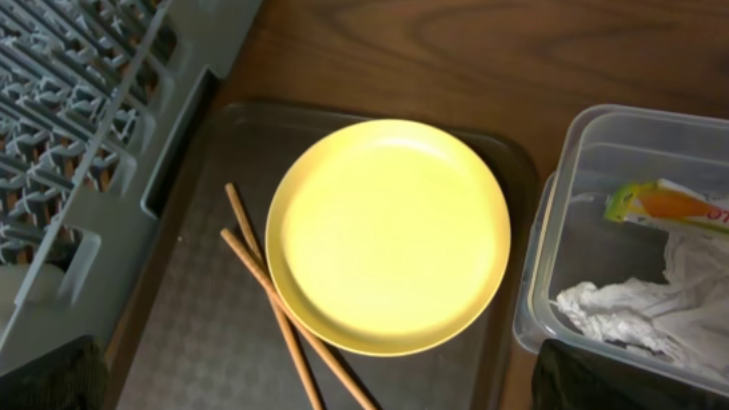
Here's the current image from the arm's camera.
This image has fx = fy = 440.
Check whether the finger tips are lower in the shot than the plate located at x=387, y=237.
Yes.
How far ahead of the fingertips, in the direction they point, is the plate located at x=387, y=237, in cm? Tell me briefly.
Around 23.8 cm to go.
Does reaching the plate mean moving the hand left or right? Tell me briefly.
Right.
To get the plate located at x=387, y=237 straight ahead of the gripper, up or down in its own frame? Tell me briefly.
It's down.
